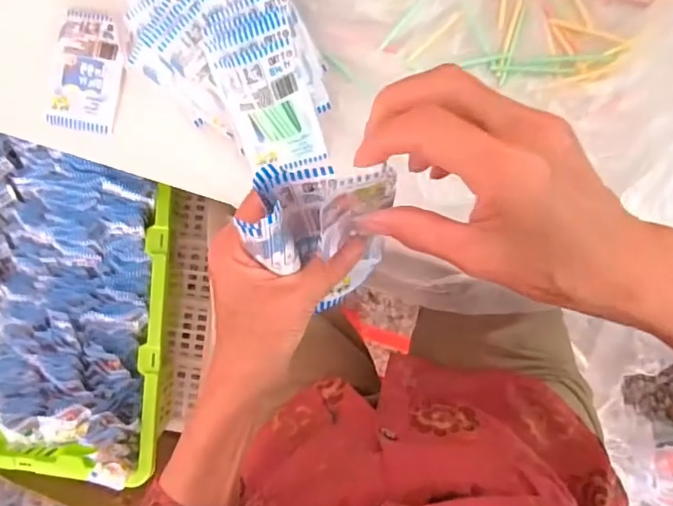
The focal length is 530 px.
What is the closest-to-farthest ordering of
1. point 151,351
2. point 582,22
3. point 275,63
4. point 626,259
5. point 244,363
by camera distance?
point 626,259 < point 244,363 < point 275,63 < point 582,22 < point 151,351

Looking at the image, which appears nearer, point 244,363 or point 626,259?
point 626,259

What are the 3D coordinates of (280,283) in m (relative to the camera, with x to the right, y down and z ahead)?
(-0.032, 0.018, 0.297)

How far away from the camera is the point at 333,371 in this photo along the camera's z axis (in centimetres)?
56.1

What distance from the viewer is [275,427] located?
0.528 m

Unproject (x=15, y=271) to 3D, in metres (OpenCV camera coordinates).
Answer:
(-0.447, 0.025, 0.697)

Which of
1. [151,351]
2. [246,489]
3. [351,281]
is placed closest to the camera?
[351,281]

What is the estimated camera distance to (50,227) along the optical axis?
67.6cm

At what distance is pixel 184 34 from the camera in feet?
1.385

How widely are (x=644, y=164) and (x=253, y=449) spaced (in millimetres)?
420

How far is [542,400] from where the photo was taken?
19.78 inches

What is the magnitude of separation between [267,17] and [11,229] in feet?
1.671

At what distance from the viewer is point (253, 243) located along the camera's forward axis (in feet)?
0.909

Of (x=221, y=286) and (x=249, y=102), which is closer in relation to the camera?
(x=221, y=286)

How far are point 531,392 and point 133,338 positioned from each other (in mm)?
476

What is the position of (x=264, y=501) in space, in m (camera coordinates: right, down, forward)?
(-0.067, 0.228, 0.472)

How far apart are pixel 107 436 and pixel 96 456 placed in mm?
28

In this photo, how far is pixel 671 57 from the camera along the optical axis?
41.5 cm

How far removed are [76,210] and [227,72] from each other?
0.379 metres

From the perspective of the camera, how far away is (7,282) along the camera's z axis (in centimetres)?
69.4

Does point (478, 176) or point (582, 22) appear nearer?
point (478, 176)

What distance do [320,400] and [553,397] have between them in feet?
0.714

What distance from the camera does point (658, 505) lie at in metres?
0.950
